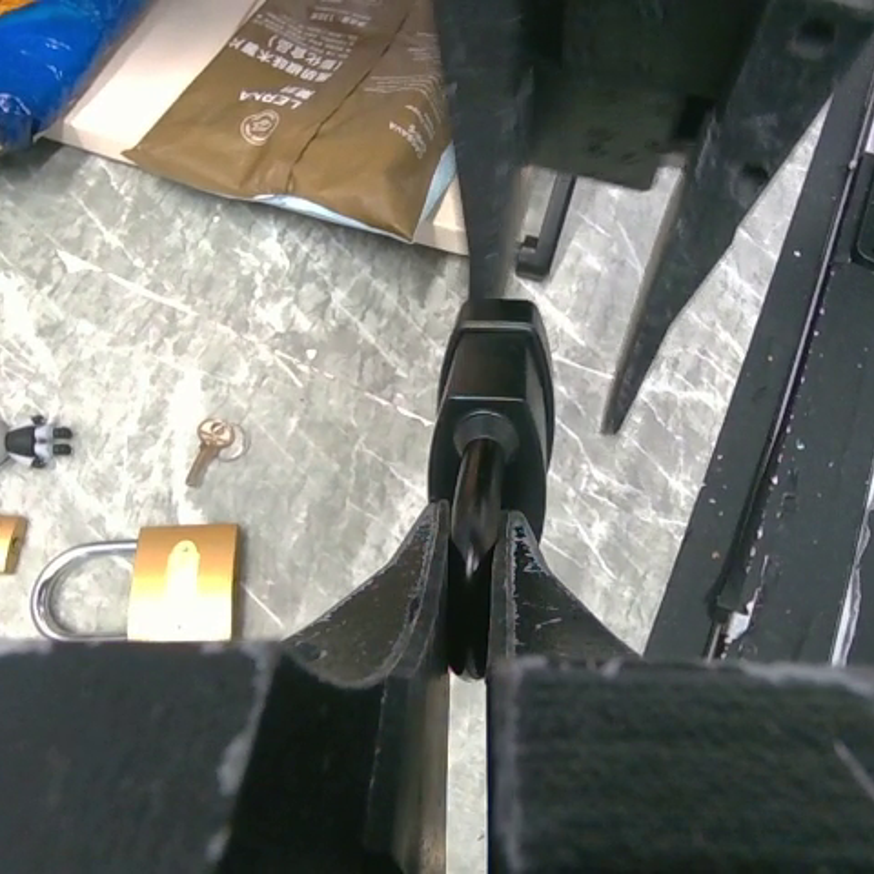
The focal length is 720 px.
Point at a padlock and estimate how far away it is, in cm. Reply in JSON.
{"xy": [182, 563], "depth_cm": 36.7}
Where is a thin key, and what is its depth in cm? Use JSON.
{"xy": [215, 436], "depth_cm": 41.3}
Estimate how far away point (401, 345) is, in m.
0.453
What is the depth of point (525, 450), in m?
0.150
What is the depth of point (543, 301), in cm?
48.0
